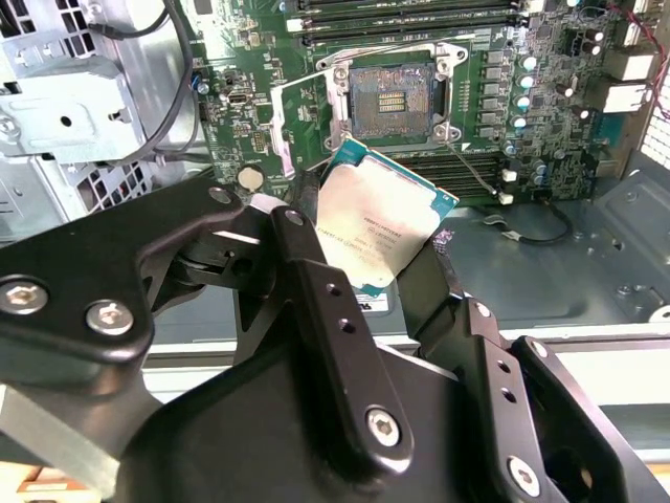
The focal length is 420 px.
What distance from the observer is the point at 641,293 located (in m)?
0.234

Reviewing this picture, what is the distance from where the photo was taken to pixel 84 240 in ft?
0.240

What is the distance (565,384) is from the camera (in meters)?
0.097

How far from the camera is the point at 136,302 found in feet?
0.221

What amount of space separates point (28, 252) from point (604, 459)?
4.42 inches

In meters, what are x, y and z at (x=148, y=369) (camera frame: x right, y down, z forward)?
(-0.110, 0.072, 0.245)

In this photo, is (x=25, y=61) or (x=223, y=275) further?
(x=25, y=61)

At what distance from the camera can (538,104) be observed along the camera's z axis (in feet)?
0.970

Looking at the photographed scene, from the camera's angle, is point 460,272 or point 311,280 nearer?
point 311,280

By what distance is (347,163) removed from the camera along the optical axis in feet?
0.458

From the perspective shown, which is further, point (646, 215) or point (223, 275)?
point (646, 215)

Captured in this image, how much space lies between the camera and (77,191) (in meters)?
0.263

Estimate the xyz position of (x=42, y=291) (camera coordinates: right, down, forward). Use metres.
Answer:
(-0.044, 0.006, 0.062)

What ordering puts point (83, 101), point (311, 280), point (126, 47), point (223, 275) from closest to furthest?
point (311, 280)
point (223, 275)
point (83, 101)
point (126, 47)

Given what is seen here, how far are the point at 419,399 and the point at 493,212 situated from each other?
29.2 cm

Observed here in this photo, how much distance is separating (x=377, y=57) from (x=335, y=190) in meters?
0.180

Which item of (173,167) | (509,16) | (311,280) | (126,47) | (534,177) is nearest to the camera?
(311,280)

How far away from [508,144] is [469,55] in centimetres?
7.3

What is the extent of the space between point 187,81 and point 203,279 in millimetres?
214

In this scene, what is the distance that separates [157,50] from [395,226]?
0.251m

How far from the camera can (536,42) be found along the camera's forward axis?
10.76 inches

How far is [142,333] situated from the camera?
0.209 ft

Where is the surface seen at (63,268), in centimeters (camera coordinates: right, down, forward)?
(-4.4, 0.3, 6.7)
